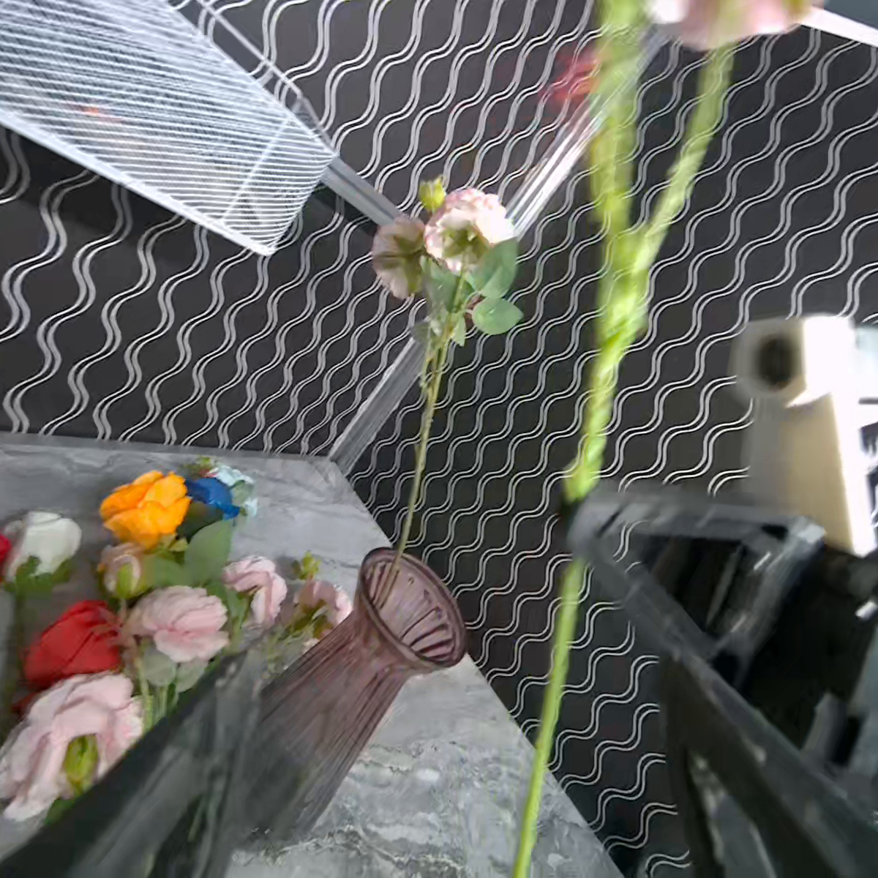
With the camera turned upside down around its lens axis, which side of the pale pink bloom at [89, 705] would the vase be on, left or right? left
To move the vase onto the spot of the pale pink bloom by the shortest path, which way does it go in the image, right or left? left
